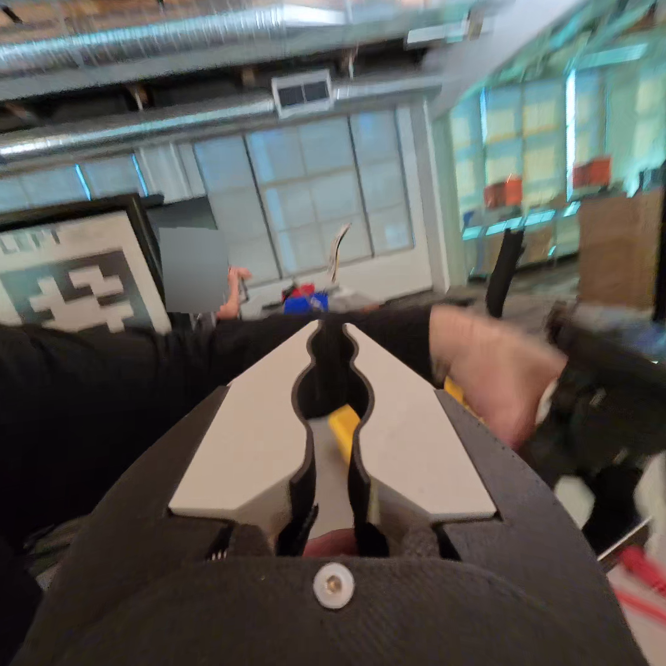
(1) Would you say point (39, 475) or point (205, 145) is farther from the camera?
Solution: Point (205, 145) is further away.
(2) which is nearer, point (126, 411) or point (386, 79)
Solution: It looks like point (126, 411) is nearer.
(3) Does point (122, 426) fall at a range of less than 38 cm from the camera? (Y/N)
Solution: Y
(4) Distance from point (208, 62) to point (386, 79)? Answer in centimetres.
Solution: Approximately 232.5 cm.
